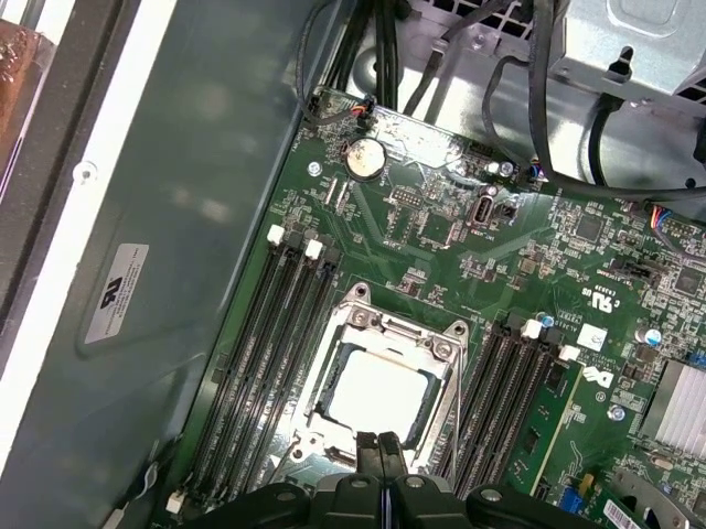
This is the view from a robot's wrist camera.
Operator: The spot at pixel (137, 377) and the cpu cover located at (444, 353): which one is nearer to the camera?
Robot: the spot at pixel (137, 377)
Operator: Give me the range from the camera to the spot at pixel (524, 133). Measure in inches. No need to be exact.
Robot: 10 inches
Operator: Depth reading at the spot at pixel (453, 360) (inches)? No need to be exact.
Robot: 9 inches
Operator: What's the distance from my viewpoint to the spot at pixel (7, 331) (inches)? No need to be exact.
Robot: 3 inches
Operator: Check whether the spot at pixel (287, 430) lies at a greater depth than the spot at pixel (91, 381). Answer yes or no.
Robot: yes
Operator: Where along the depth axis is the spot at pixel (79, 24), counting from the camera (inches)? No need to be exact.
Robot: 3 inches
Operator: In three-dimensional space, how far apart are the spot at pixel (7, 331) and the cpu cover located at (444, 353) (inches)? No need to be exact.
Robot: 7 inches
